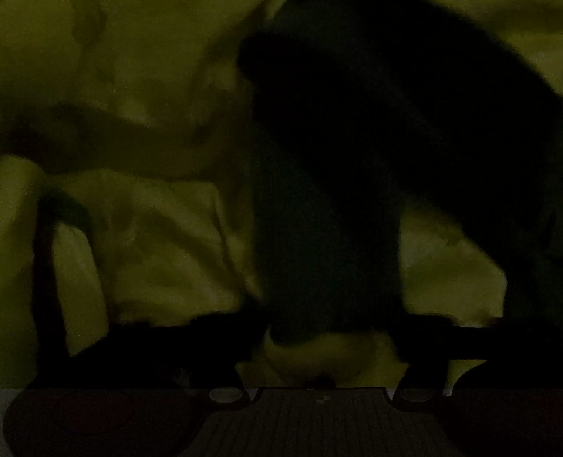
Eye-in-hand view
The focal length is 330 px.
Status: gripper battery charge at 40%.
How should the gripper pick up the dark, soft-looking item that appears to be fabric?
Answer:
Pinch a raised fold gently and lift slowly so that it does not snag or drag the material beneath it.
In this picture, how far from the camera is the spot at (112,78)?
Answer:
Roughly 144 millimetres
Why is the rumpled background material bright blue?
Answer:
It is not blue; it looks yellowish.
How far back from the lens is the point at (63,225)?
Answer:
Roughly 140 millimetres
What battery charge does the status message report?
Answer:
40%.
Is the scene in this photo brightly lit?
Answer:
No, the scene is very dimly lit.
